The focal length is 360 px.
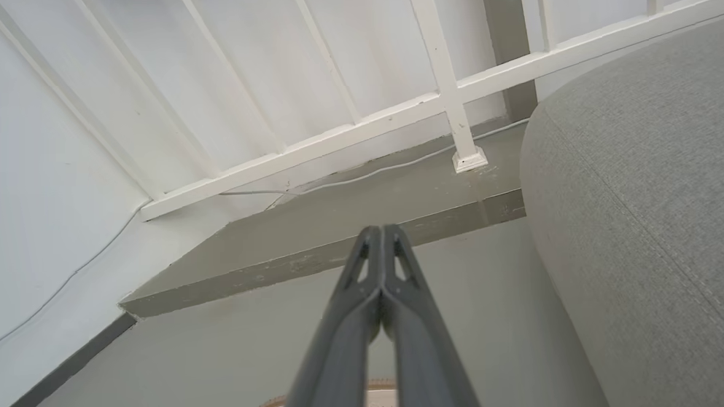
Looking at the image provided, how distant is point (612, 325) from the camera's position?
0.262m

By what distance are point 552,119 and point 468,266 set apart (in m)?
0.362

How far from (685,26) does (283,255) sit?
92.2 cm

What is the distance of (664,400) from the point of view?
0.674 ft

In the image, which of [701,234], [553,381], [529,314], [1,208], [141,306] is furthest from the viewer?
[141,306]

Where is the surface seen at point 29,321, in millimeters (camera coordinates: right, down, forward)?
(-843, 299, 879)

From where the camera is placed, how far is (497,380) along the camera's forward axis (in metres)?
0.496

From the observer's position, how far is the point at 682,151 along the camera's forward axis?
9.70 inches

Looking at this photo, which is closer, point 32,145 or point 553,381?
point 553,381

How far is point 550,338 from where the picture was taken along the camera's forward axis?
511mm

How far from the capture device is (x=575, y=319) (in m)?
0.381

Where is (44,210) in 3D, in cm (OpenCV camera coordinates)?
(-76.6, 1.8, 84.6)

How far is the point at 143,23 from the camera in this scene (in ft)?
2.947

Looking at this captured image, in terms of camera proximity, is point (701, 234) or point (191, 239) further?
point (191, 239)

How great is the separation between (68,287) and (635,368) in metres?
1.173

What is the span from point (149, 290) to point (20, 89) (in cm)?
56.7

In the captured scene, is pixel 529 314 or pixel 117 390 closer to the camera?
pixel 529 314

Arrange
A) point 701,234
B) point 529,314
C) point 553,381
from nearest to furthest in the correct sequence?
point 701,234 < point 553,381 < point 529,314

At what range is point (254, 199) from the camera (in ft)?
3.696

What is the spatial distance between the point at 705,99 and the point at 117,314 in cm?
127.6

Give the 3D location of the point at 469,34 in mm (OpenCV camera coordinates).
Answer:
(271, -427, 895)

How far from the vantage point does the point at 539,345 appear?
509 millimetres

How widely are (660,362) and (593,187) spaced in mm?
143
